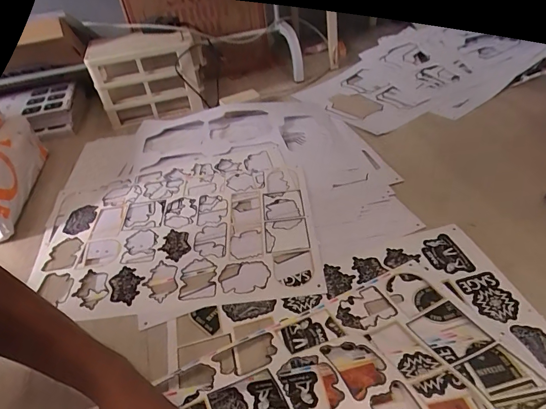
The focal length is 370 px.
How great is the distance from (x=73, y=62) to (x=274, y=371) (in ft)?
3.129

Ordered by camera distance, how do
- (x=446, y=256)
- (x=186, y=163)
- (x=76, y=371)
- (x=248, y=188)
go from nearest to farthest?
(x=76, y=371) → (x=446, y=256) → (x=248, y=188) → (x=186, y=163)

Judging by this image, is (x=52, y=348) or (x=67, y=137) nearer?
(x=52, y=348)

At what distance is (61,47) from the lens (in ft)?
3.097

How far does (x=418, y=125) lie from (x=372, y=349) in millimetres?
516

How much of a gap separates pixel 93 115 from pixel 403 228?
89.2 cm

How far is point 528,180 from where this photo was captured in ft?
2.767

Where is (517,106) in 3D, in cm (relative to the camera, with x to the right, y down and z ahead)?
(55.4, -22.1, 84.7)

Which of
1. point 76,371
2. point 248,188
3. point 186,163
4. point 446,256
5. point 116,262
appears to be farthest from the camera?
point 186,163

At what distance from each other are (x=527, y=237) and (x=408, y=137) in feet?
1.009

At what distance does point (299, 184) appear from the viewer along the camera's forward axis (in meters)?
0.727

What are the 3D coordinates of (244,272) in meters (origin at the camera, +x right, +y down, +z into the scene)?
(-0.045, 0.107, 0.590)

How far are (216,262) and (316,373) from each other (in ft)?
0.793

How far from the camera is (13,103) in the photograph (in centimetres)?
101.9

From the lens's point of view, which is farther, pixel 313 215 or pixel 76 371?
pixel 313 215

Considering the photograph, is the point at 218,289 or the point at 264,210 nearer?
the point at 218,289

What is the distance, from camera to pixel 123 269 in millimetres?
612

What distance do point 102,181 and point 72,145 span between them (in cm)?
31.5

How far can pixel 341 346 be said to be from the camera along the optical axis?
47.1 centimetres

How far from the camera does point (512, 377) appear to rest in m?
0.411

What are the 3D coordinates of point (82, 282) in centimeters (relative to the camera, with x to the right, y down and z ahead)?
(-30.6, 12.5, 59.9)

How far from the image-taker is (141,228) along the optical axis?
2.238 feet

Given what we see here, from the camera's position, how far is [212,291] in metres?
0.566
